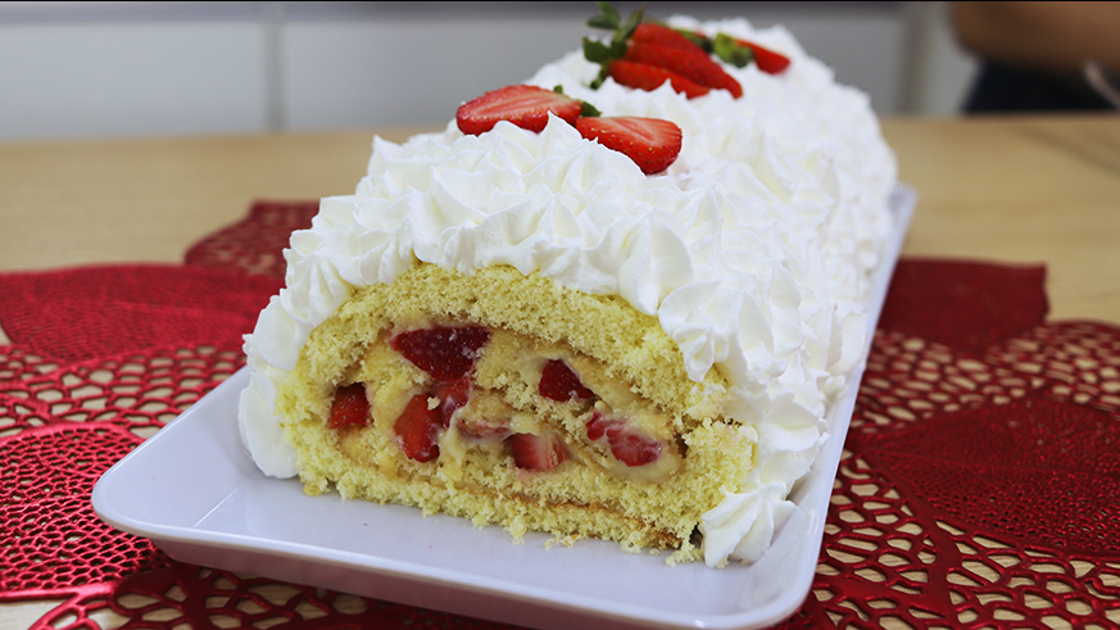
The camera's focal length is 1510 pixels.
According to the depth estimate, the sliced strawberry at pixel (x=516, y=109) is 40.5cm from the camera.
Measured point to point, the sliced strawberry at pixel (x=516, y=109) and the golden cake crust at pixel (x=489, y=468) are 9.8cm apart.
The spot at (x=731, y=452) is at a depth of 34.8cm.
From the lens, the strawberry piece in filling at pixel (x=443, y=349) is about 36.7cm away.
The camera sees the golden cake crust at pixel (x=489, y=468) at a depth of 37.4cm.
